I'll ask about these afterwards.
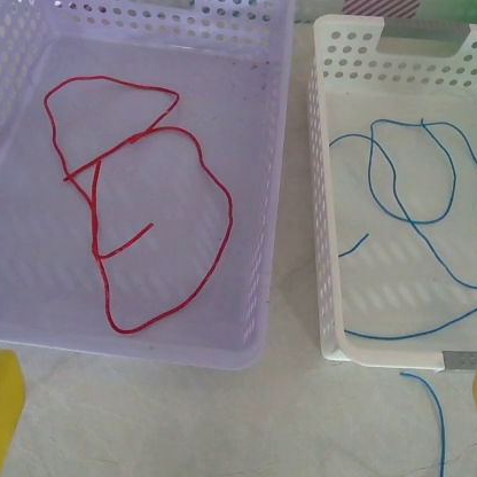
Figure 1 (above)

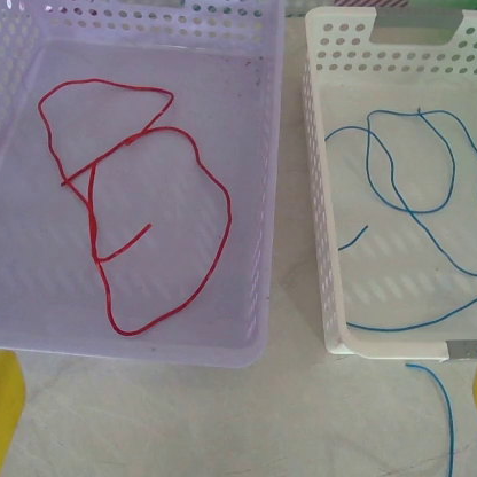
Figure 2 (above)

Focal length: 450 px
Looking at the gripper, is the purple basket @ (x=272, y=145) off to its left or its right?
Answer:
right
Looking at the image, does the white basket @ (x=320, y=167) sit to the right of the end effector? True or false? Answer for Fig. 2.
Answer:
true
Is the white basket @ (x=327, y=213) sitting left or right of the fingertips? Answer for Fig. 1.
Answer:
right
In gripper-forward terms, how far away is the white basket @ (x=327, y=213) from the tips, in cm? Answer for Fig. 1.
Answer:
approx. 20.4 centimetres
